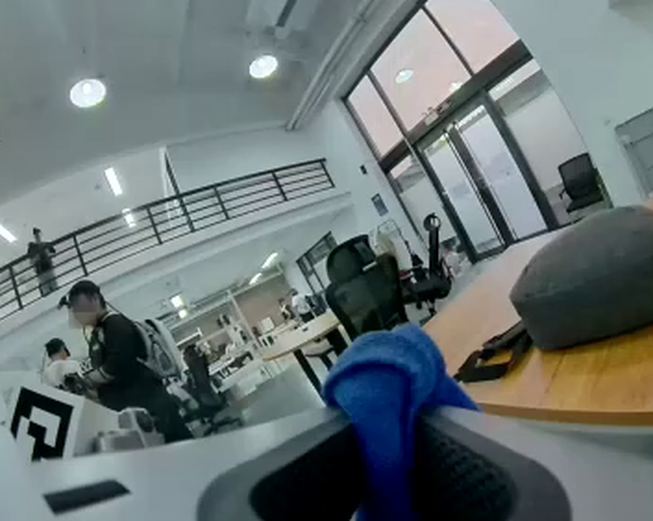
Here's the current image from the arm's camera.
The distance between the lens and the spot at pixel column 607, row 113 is 2.04 m.
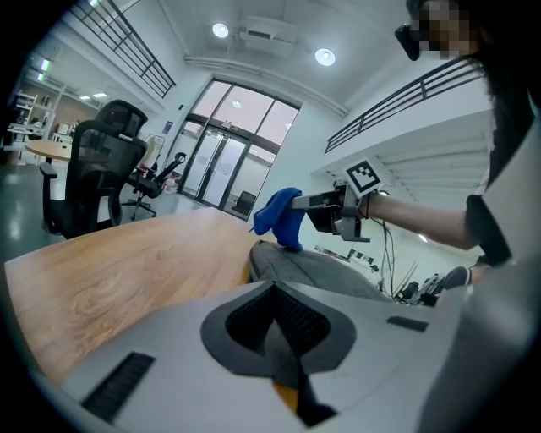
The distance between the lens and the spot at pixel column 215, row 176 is 3.87 m.
